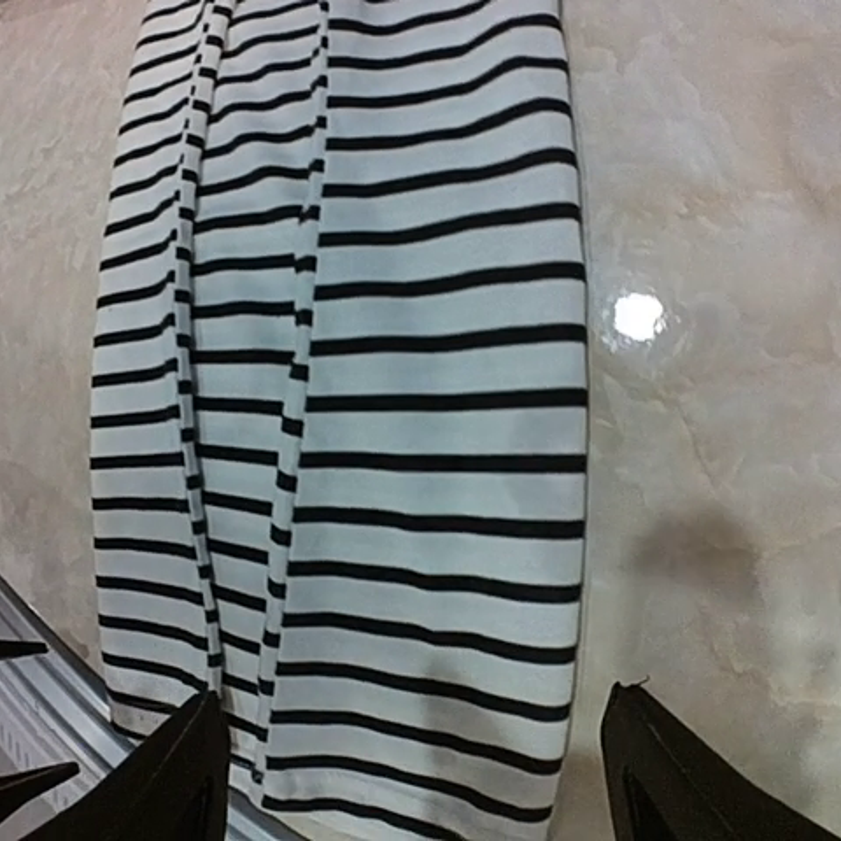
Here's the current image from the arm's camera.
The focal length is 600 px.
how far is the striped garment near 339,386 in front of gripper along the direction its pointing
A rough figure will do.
Roughly 12 cm.
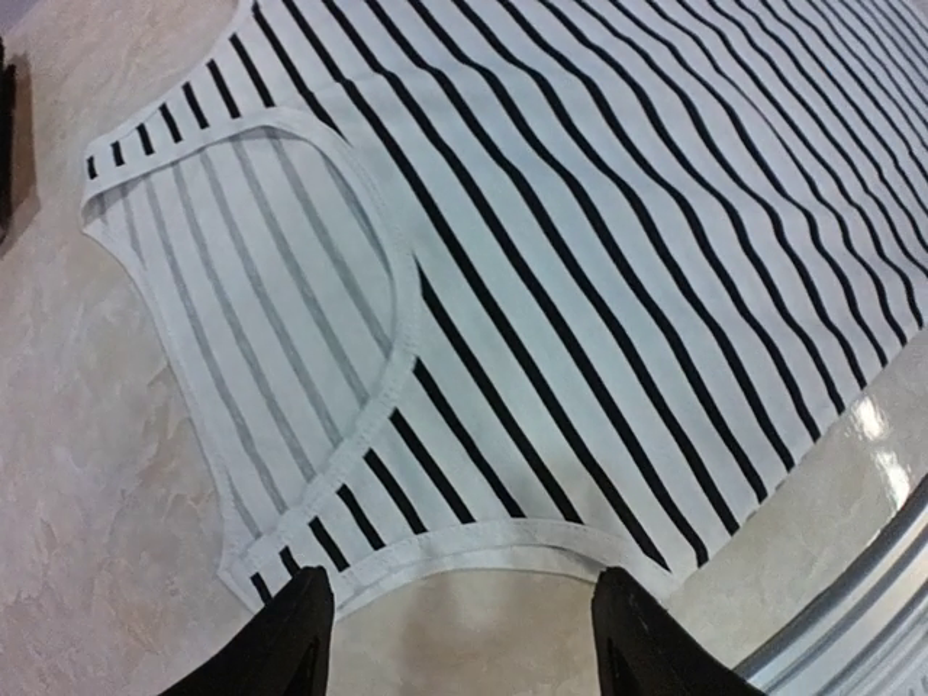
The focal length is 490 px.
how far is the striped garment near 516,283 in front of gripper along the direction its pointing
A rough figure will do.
Roughly 12 cm.
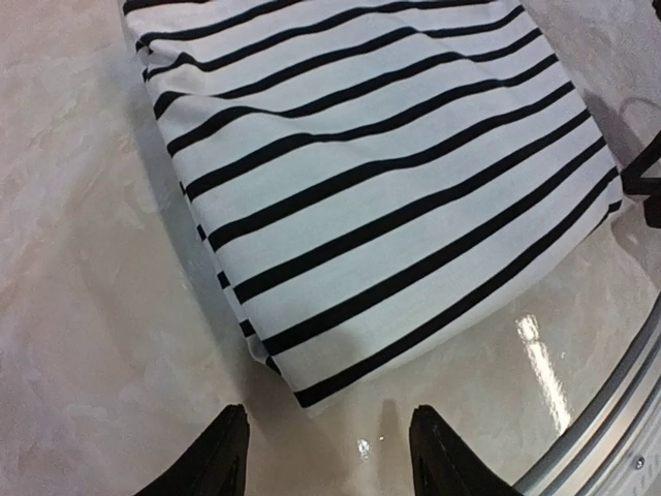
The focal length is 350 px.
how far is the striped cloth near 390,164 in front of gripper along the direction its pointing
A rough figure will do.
Roughly 6 cm.
